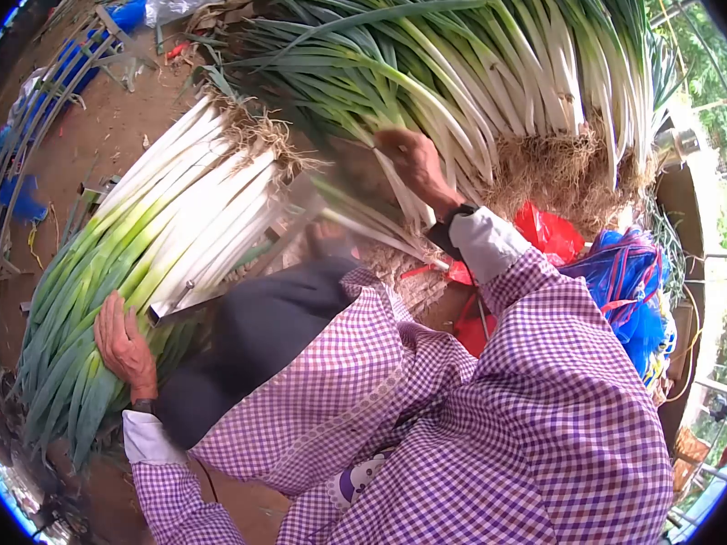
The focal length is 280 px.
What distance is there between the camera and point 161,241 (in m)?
0.346

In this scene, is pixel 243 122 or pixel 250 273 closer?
pixel 243 122

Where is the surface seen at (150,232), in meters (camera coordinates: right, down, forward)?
(-0.338, -0.061, 0.347)

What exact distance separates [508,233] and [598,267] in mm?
477

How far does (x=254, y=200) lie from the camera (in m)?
0.387

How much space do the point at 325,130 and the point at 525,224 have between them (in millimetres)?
620

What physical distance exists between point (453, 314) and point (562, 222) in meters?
0.448

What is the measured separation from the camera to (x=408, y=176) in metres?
0.373

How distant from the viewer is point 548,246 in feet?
2.228

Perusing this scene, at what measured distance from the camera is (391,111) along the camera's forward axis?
1.768ft

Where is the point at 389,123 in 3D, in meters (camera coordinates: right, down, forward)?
(0.061, -0.341, 0.578)

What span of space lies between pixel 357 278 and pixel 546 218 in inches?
24.60

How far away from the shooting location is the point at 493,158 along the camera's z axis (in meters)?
0.510

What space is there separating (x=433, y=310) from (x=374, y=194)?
37.2cm

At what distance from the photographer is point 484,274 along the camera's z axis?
1.166ft

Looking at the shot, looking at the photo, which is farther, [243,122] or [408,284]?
[408,284]

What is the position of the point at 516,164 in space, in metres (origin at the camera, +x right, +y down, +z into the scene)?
(0.334, -0.233, 0.510)

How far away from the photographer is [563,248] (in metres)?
0.674

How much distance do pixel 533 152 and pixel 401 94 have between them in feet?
1.130

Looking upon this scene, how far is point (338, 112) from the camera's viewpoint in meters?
0.657
